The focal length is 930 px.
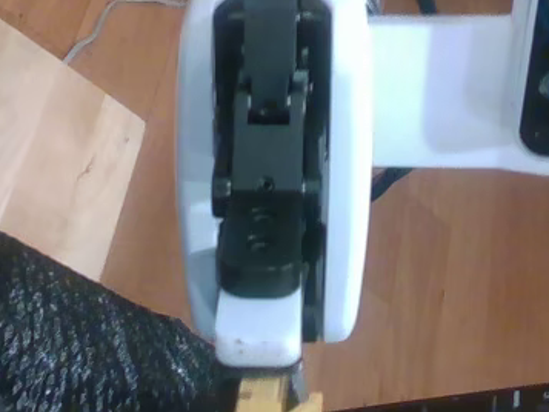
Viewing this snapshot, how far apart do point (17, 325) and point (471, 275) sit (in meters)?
2.116

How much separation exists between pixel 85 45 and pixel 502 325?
1.448 metres

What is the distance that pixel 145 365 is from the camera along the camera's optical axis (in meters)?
0.600

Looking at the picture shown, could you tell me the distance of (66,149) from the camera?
2.341 ft

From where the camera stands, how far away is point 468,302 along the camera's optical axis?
249.7 centimetres

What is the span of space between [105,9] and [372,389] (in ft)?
3.349

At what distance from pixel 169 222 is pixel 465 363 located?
39.96 inches

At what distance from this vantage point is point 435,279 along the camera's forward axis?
241.2cm

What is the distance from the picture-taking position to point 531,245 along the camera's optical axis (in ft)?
9.263

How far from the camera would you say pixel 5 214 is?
0.661 metres

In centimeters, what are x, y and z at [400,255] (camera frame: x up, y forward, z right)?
(-12.4, 232.6, 31.3)

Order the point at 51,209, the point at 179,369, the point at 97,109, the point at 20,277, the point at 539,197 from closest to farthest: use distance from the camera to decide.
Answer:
the point at 20,277 < the point at 179,369 < the point at 51,209 < the point at 97,109 < the point at 539,197

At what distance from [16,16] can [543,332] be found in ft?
5.929

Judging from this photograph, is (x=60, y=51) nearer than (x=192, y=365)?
No

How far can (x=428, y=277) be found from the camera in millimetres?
2390

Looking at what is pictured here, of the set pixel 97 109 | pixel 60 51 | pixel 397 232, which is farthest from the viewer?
pixel 397 232

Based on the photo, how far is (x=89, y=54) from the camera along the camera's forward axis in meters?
1.735

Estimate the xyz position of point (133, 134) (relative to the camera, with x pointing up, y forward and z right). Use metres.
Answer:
(0.058, 0.763, -0.115)

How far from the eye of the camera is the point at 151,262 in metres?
1.733

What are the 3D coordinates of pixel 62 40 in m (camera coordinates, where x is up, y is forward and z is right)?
(0.300, 1.706, -0.385)

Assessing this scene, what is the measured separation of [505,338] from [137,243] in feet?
4.209

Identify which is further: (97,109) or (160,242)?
(160,242)

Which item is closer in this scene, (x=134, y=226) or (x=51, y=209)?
(x=51, y=209)
